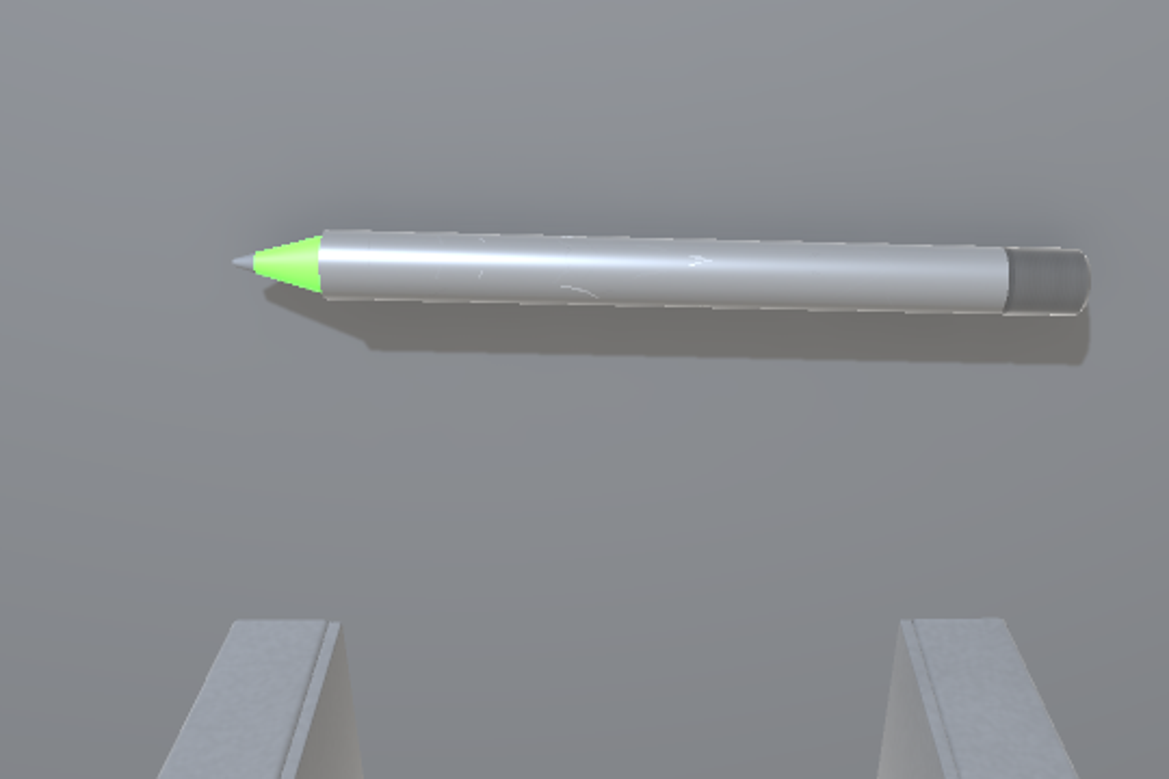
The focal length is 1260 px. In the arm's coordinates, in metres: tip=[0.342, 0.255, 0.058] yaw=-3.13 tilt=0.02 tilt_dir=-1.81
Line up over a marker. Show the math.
Marker: pixel (680, 273)
Spot straight below the gripper: (621, 295)
Gap right in the image ~ 0.010 m
Gap up in the image ~ 0.009 m
Image right, in the arm's axes = (cos(yaw), sin(yaw)) = (cos(-3.13), sin(-3.13)) = (-1.000, -0.012)
Image up, in the arm's axes = (-sin(yaw), cos(yaw)) = (0.012, -1.000)
Move = gap right * image right + gap up * image up = 0.010 * (-1.000, -0.012) + 0.009 * (0.012, -1.000) = (-0.010, -0.009) m
New position = tip + move = (0.342, 0.255) + (-0.010, -0.009) = (0.332, 0.246) m
Distance to move = sqrt((-0.010)**2 + (-0.009)**2) = 0.013 m
Lined up already (within 0.02 m)? 0.013 < 0.02, so yes
